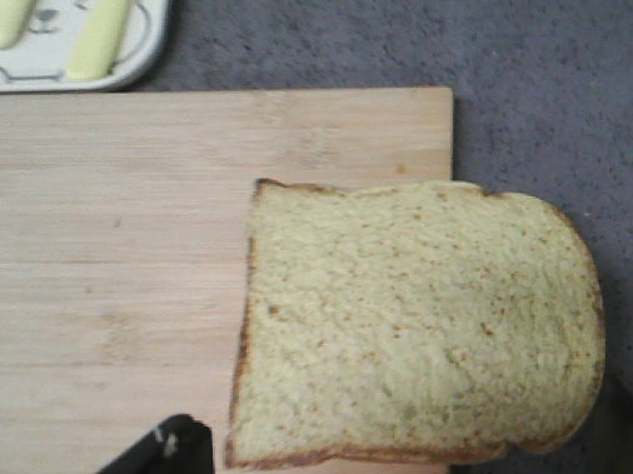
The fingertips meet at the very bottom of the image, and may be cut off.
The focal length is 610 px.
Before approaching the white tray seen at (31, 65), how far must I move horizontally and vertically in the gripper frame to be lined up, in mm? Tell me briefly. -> It's 188 mm left and 65 mm up.
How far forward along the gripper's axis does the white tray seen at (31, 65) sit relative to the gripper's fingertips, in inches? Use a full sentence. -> The forward distance from the fingertips along the gripper's axis to the white tray seen at (31, 65) is 9.5 in.
